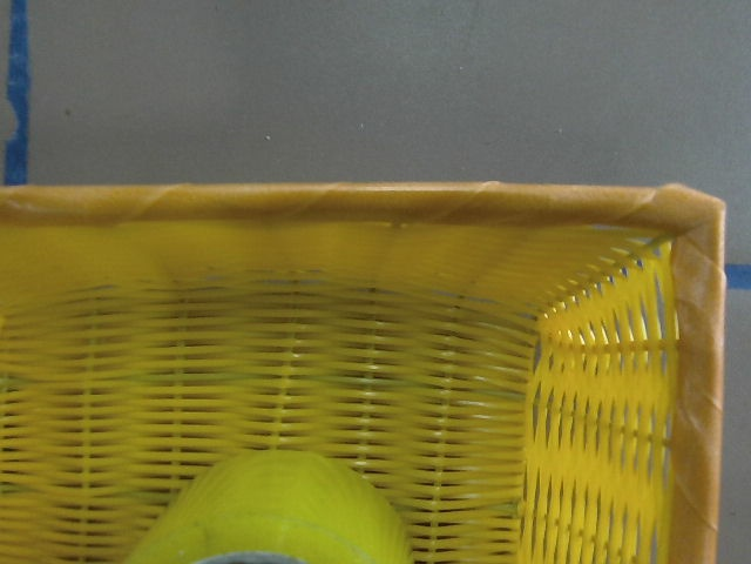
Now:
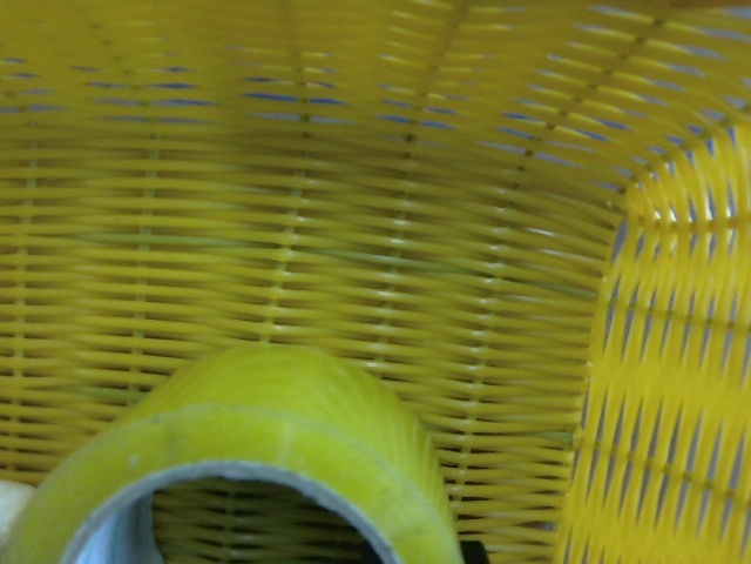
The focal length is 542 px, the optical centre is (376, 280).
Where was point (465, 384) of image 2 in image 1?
[429, 472]
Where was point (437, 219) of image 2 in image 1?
[398, 347]
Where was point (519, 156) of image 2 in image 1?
[454, 299]
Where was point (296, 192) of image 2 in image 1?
[291, 335]
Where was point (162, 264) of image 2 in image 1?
[193, 395]
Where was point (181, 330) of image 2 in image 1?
[209, 445]
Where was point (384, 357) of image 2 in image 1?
[365, 456]
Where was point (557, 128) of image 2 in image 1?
[478, 283]
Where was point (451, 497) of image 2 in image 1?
[424, 562]
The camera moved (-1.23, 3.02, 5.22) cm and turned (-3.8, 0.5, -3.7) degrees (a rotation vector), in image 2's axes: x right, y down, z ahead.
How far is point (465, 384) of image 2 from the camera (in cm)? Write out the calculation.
Match in image 1: (429, 472)
Lens distortion: small
Corrected for the turn = (429, 472) rotated by (3.8, -0.5, 3.7) degrees = (412, 435)
Parallax in x = 412 − 465 = -53 px
Pixels from centre = 412 − 376 = 36 px
Depth = (focal length × move right − pixels from centre × move ahead) ÷ parallax = (542 × (-1.23) − 36 × 5.22) ÷ (-53) = (-666.66 − 187.92) ÷ (-53) = -854.58 ÷ (-53) = 16.1 cm
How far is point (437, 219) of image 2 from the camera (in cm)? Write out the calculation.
Match in image 1: (398, 347)
Lens distortion: small
Corrected for the turn = (398, 347) rotated by (3.8, -0.5, 3.7) degrees = (390, 312)
Parallax in y = 312 − 219 = 93 px
Pixels from centre = 312 − 280 = 32 px
Depth = (focal length × move down − pixels from centre × move ahead) ÷ parallax = (542 × 3.02 − 32 × 5.22) ÷ 93 = (1636.84 − 167.04) ÷ 93 = 1469.8 ÷ 93 = 15.8 cm
